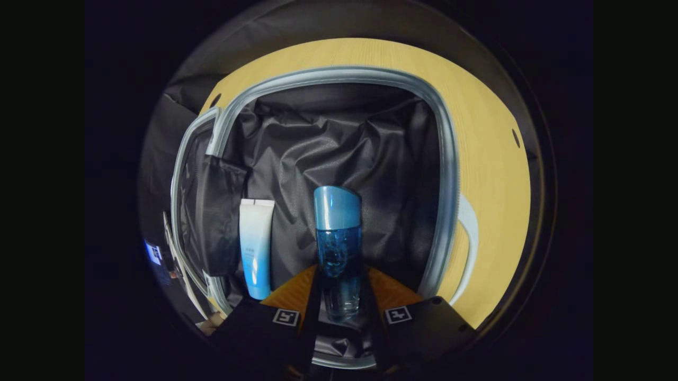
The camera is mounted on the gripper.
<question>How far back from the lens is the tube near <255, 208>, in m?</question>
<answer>Somewhere near 0.186 m.</answer>
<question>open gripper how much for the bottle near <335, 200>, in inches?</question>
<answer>I'd put it at 1.3 in.</answer>
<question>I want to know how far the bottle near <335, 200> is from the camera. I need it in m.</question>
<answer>0.129 m from the camera.</answer>
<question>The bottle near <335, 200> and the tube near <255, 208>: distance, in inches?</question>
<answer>I'd say 4.3 in.</answer>
